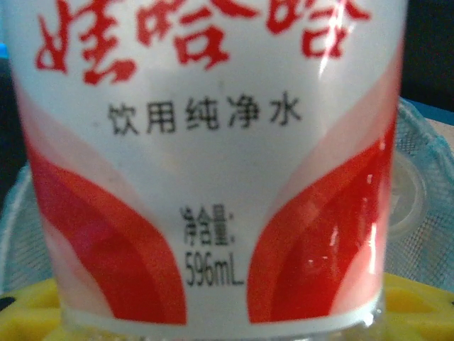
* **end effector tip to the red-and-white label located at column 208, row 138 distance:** 0.059 metres
